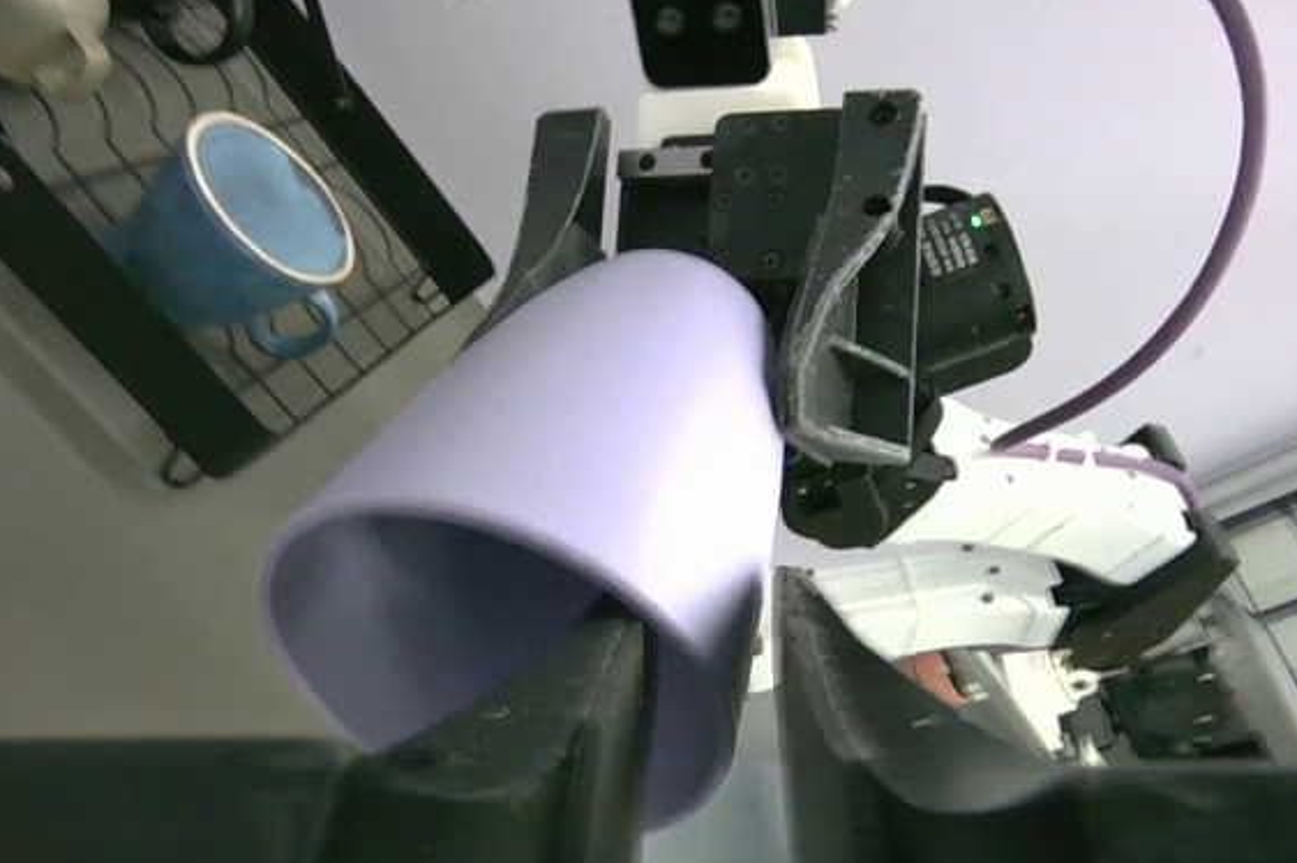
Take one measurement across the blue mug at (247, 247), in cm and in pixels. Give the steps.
Actual size ≈ 10.8 cm
Opposite edges: (155, 175), (333, 314)
Size in pixels = √((333 - 155)² + (314 - 175)²) = 226 px
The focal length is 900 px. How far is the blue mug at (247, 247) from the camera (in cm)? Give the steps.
Depth = focal length · actual size / size in pixels = 900 · 10.8 / 226 = 43.0 cm
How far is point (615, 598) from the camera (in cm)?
12.4
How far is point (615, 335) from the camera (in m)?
0.156
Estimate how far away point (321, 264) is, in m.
0.459
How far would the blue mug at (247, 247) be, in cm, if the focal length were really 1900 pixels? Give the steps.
Depth = focal length · actual size / size in pixels = 1900 · 10.8 / 226 = 90.8 cm
